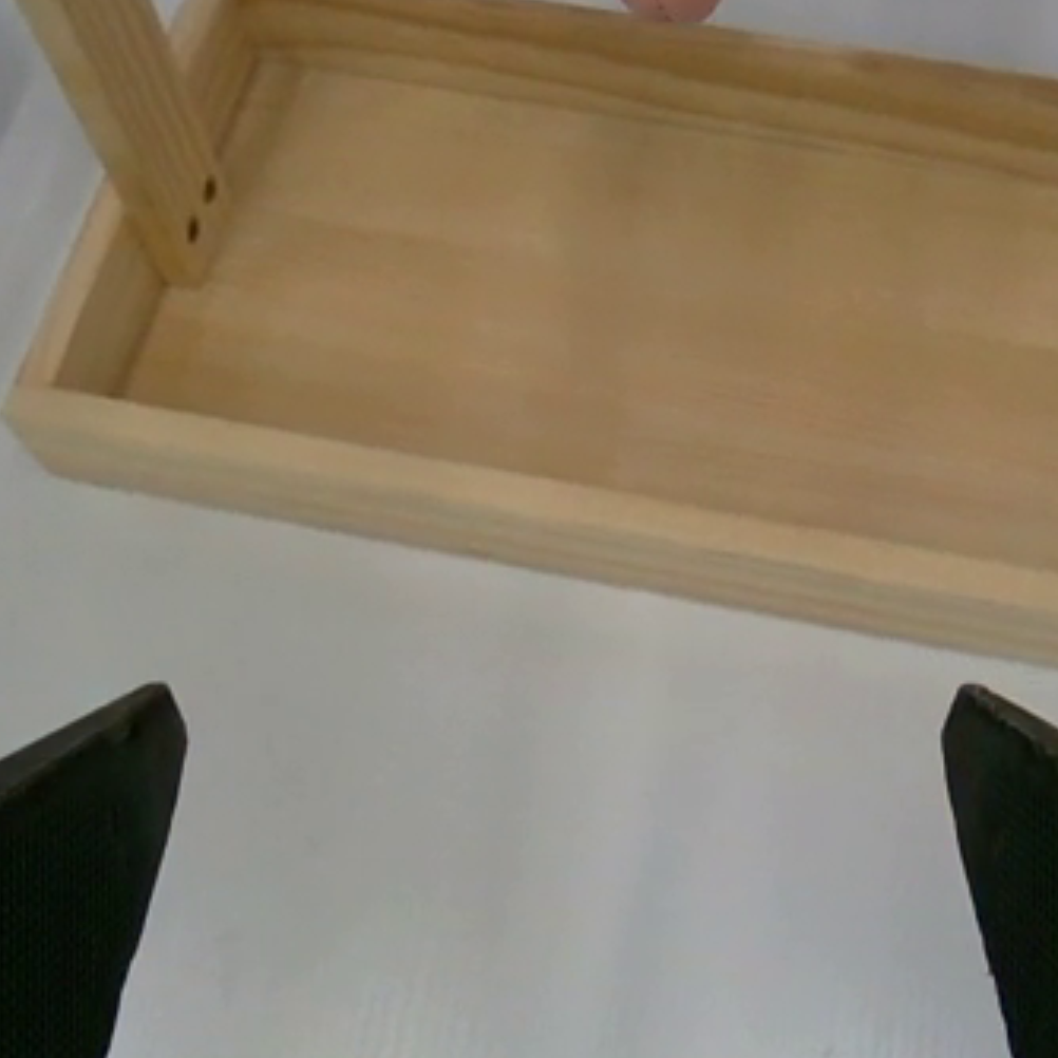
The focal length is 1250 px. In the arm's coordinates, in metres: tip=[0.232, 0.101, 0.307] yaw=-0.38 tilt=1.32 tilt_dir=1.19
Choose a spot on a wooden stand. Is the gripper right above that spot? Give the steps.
Wooden stand: at (717, 308)
Going straight down, the gripper lands at: (577, 978)
Error right in the picture ≈ 0.058 m
Error up in the picture ≈ 0.263 m
Picture right, in the arm's axes = (cos(yaw), sin(yaw)) = (cos(-0.38), sin(-0.38)) = (0.929, -0.371)
Picture up, in the arm's axes = (-sin(yaw), cos(yaw)) = (0.371, 0.929)
Move = error right × picture right + error up × picture up = 0.058 × (0.929, -0.371) + 0.263 × (0.371, 0.929) = (0.151, 0.223) m
Target = tip + move = (0.232, 0.101) + (0.151, 0.223) = (0.383, 0.324) m
Distance to move = √(0.151² + 0.223²) = 0.269 m
Lined up (within 0.02 m)? 0.269 ≥ 0.02, so no
